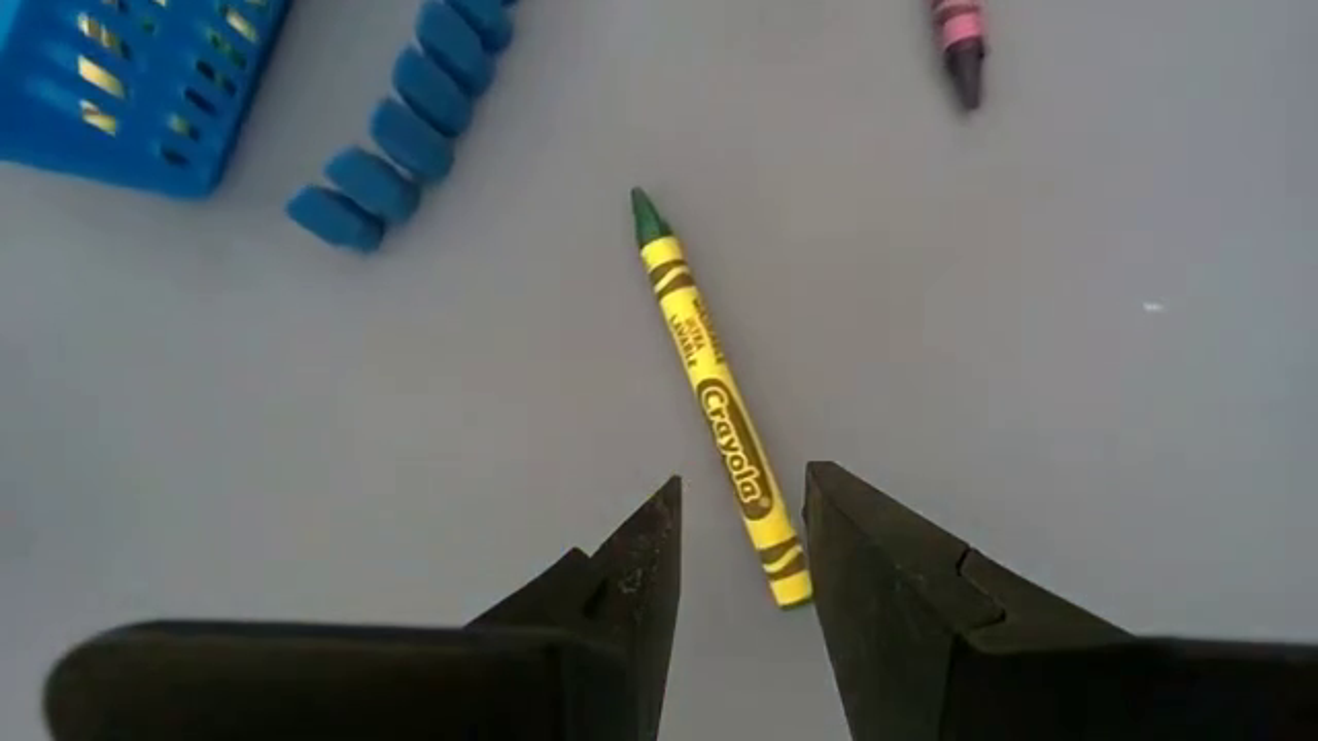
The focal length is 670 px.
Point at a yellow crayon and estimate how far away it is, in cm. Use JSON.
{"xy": [775, 542], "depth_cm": 13.4}
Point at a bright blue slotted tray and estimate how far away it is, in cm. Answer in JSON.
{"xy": [130, 73], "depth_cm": 13.3}
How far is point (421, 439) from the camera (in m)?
0.152
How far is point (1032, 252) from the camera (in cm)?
13.6
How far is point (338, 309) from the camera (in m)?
0.158
